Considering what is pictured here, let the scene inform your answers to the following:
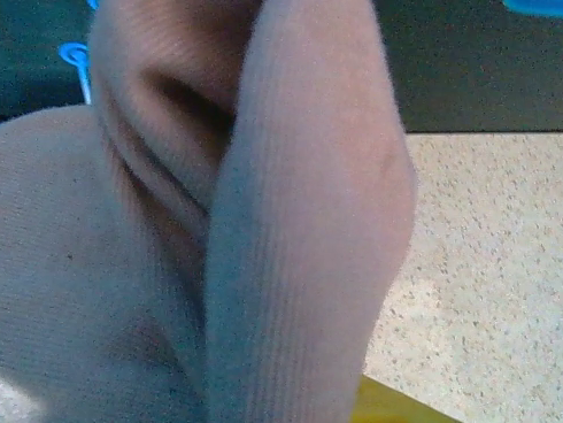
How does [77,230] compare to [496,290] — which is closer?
[77,230]

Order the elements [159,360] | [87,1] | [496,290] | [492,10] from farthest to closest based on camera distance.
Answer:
[496,290], [492,10], [87,1], [159,360]

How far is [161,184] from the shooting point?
0.06 metres

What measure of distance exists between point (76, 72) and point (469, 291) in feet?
1.04

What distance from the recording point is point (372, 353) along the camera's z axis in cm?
31.7

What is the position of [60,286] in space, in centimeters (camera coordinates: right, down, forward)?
(-3.1, 1.1, 6.3)

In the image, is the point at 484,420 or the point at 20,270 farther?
the point at 484,420

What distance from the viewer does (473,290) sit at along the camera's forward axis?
1.169 ft

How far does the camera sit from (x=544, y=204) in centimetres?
40.5

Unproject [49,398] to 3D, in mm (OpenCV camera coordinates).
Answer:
(-32, 26, 60)

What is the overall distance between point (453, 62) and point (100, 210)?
11.56 inches

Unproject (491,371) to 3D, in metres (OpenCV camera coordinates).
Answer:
(0.162, 0.124, 0.337)

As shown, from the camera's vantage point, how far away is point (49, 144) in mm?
70

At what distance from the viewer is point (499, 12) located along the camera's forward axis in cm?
26.0

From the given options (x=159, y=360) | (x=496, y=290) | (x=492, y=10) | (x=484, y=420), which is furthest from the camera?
(x=496, y=290)

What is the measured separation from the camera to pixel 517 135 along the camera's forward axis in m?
0.42

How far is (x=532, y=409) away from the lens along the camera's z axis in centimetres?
33.6

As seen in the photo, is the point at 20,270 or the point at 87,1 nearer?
the point at 20,270

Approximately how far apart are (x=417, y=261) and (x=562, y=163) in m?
0.20

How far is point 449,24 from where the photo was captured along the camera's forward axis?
0.26m

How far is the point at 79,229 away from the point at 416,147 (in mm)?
359

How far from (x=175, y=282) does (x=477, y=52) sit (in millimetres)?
298

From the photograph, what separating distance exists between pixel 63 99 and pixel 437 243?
0.29m
